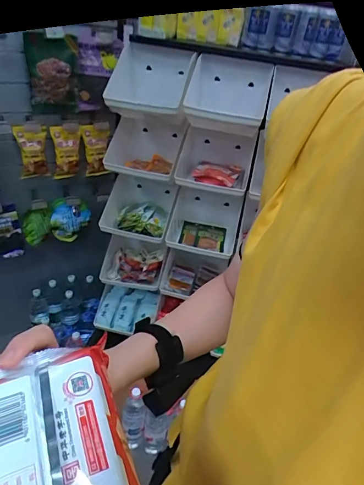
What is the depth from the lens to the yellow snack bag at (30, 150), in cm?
142.5
